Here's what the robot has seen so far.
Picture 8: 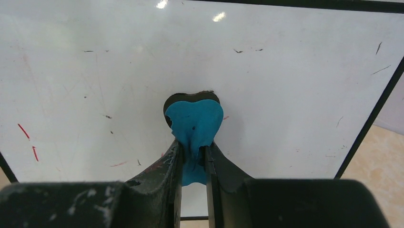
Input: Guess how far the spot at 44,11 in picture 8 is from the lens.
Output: About 108mm from the camera.
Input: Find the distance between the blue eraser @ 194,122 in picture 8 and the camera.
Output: Looks like 121mm.
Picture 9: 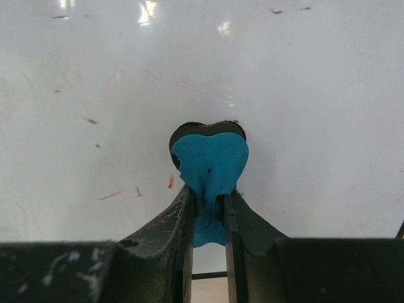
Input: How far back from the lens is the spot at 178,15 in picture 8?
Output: Somewhere near 114mm.
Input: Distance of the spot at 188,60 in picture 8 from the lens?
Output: Close to 130mm.
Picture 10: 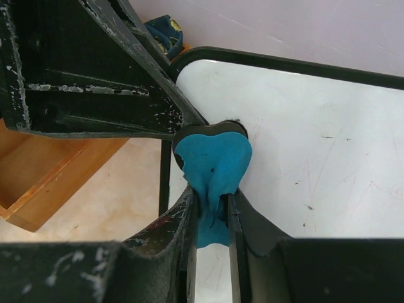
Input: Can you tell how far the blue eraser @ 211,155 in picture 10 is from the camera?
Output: 119mm.
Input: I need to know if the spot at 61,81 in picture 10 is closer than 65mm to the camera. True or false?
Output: False.
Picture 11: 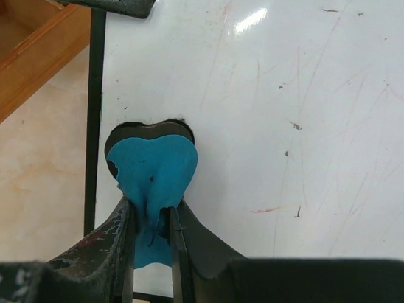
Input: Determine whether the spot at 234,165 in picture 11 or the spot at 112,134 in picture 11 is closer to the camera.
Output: The spot at 112,134 in picture 11.
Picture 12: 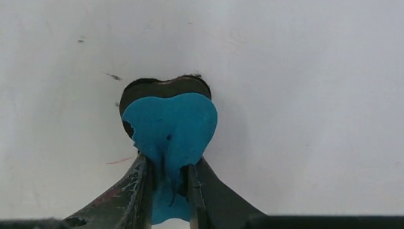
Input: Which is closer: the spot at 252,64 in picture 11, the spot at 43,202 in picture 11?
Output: The spot at 252,64 in picture 11, it seems.
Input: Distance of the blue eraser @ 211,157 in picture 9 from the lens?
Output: The depth is 119mm.
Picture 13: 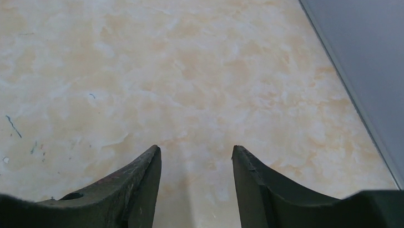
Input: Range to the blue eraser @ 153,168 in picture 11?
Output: Around 117mm.
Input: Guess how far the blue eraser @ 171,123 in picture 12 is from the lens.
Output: It's about 118mm away.
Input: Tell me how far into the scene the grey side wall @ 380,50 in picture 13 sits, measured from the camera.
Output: It's about 341mm away.
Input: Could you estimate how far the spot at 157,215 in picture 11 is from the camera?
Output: Depth: 122mm.
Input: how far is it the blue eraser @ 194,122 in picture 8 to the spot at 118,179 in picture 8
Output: It's about 103mm.
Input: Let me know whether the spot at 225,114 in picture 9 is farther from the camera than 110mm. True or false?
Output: True.
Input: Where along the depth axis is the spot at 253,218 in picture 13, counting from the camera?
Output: Its depth is about 93mm.
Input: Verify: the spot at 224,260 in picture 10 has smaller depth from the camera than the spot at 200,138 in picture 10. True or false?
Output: False.
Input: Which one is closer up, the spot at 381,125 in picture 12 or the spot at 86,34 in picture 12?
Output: The spot at 86,34 in picture 12 sits closer.
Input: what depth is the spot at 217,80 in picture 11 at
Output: Depth: 132mm.
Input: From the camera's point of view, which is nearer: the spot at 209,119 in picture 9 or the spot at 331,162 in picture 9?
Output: The spot at 209,119 in picture 9, it seems.
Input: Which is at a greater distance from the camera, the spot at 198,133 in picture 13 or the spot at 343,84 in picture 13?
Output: The spot at 343,84 in picture 13 sits farther back.
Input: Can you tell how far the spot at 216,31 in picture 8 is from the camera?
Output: That's 121mm.
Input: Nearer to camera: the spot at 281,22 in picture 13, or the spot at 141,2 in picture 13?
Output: The closer one is the spot at 141,2 in picture 13.
